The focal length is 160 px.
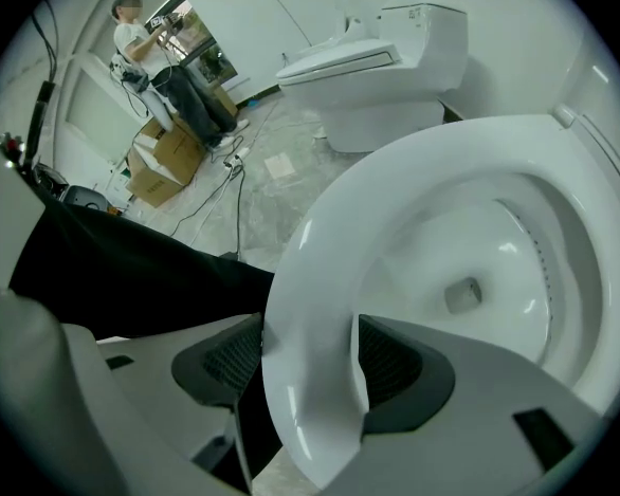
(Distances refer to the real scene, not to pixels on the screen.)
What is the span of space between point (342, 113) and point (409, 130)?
30.3cm

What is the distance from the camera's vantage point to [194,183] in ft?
3.565

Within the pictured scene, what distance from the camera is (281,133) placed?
0.921 m

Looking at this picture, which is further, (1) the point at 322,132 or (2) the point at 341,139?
(1) the point at 322,132

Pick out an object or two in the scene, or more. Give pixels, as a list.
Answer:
- white seat ring (317, 289)
- person (132, 25)

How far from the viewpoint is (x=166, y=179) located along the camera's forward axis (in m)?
0.992

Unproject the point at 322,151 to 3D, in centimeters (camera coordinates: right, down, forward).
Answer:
(6.3, -49.3, 73.6)

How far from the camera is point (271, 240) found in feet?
2.075

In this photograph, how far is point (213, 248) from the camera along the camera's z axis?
0.737 metres

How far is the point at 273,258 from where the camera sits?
0.598 m

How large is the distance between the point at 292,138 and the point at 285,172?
32.0cm

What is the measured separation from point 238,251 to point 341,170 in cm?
57.8

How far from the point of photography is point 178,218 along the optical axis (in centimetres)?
98.9

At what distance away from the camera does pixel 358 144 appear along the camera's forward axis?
24.27 inches

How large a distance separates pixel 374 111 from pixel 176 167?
4.686ft

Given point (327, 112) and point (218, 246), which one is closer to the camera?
point (327, 112)

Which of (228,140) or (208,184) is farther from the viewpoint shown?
(228,140)

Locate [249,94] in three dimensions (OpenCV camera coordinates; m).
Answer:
(-0.735, -1.831, 1.366)
